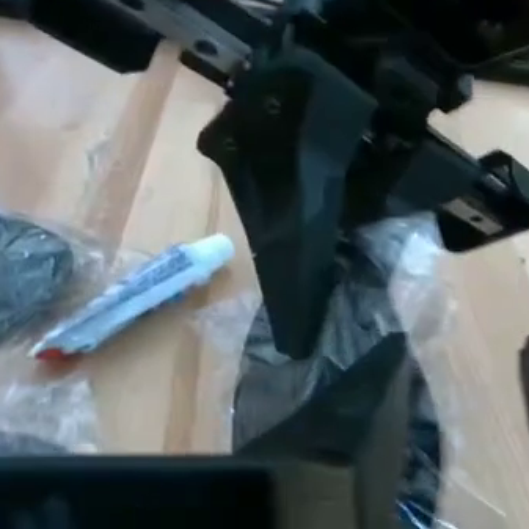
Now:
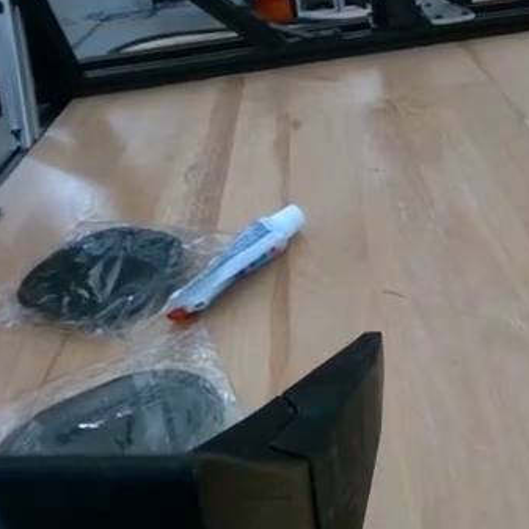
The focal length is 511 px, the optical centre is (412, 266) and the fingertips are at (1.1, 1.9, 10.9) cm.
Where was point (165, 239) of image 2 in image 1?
[52, 244]
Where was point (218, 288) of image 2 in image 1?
[114, 329]
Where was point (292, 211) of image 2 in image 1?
[221, 242]
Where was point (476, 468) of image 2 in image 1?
out of view
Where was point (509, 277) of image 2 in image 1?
[451, 366]
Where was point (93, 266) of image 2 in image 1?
out of view
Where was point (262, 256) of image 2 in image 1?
[177, 295]
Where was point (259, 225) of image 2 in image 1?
[180, 254]
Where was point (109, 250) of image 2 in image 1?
out of view
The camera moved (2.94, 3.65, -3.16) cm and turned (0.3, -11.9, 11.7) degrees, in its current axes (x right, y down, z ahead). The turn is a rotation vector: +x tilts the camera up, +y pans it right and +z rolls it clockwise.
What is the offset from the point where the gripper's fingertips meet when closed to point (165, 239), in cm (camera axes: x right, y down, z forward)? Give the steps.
Match in image 1: (52, 244)
Lens distortion: small
With the camera's turn undone = (52, 244) rotated by (-0.3, 11.9, -11.7) degrees = (195, 304)
Shift in y = 304 - 239 = 65 px
Pixels from centre = 304 - 266 = 38 px
Depth = (focal length · move down - pixels from centre · move ahead) / shift = (511 · 3.65 - 38 · (-3.16)) / 65 = (1865.15 - (-120.08)) / 65 = 1985.23 / 65 = 30.5 cm
Right of the camera = (x - centre x) · depth / focal length = (165 - 412) · 30.5 / 511 = -14.7 cm
Down from the camera = (y - centre y) · depth / focal length = (239 - 266) · 30.5 / 511 = -1.6 cm
Offset = (right, down, depth) - fingertips = (-14.7, -1.6, 30.5) - (1.1, 1.9, 10.9) = (-15.8, -3.5, 19.6) cm
Would the fingertips close on that exact spot? no
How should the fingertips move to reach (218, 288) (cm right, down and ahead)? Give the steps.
Match in image 1: (114, 329)
Lens distortion: small
With the camera's turn undone = (114, 329) rotated by (-0.3, 11.9, -11.7) degrees = (259, 370)
Shift in y = 370 - 288 = 82 px
Pixels from centre = 370 - 266 = 104 px
Depth = (focal length · move down - pixels from centre · move ahead) / shift = (511 · 3.65 - 104 · (-3.16)) / 82 = (1865.15 - (-328.64)) / 82 = 2193.79 / 82 = 26.8 cm
Right of the camera = (x - centre x) · depth / focal length = (218 - 412) · 26.8 / 511 = -10.2 cm
Down from the camera = (y - centre y) · depth / focal length = (288 - 266) · 26.8 / 511 = 1.2 cm
Offset = (right, down, depth) - fingertips = (-10.2, 1.2, 26.8) - (1.1, 1.9, 10.9) = (-11.3, -0.7, 15.9) cm
Would the fingertips close on that exact spot? no
